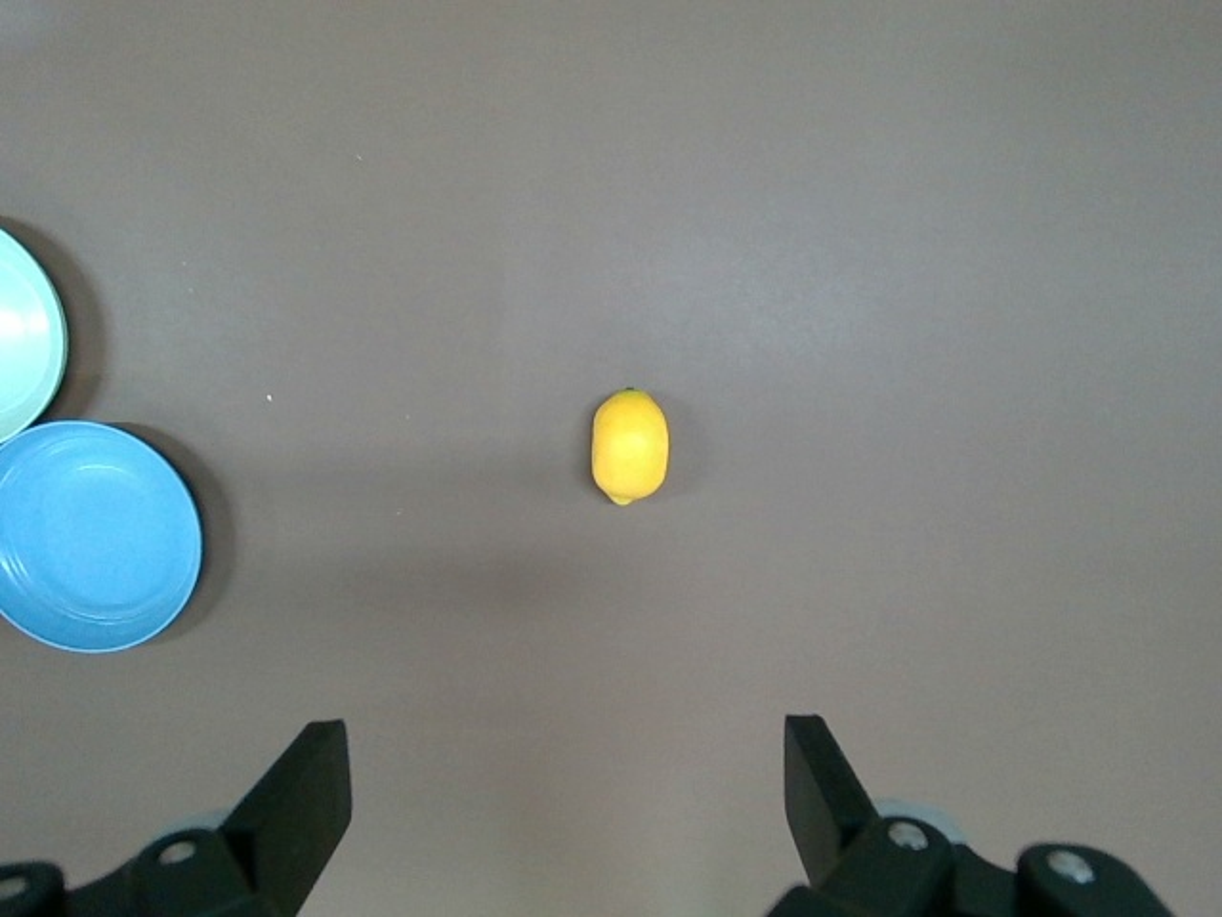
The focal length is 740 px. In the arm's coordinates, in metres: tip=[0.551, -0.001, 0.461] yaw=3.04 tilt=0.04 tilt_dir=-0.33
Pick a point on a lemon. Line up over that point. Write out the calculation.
Lemon: at (631, 449)
Going straight down, the gripper lands at: (615, 482)
Error right in the image ≈ 0.012 m
Error up in the image ≈ 0.025 m
Image right, in the arm's axes = (cos(yaw), sin(yaw)) = (cos(3.04), sin(3.04)) = (-0.995, 0.101)
Image up, in the arm's axes = (-sin(yaw), cos(yaw)) = (-0.101, -0.995)
Move = error right × image right + error up × image up = 0.012 × (-0.995, 0.101) + 0.025 × (-0.101, -0.995) = (-0.014, -0.024) m
Target = tip + move = (0.551, -0.001) + (-0.014, -0.024) = (0.537, -0.025) m
Distance to move = √((-0.014)² + (-0.024)²) = 0.028 m
Lined up already (within 0.02 m)? 0.028 ≥ 0.02, so no
